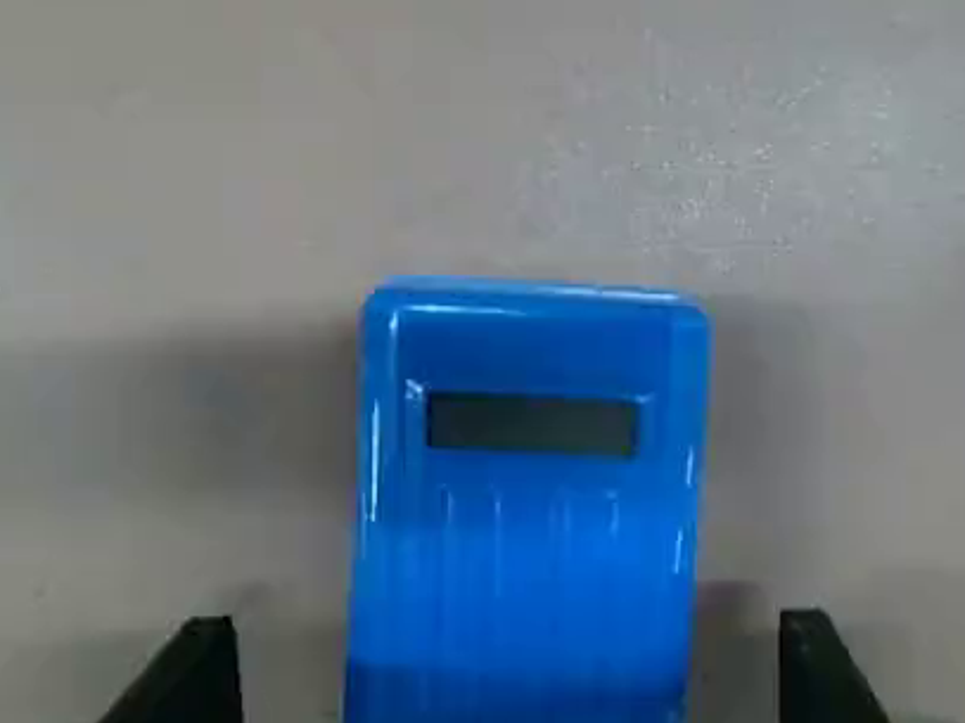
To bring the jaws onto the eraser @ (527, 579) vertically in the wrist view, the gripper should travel 1.7 cm up.
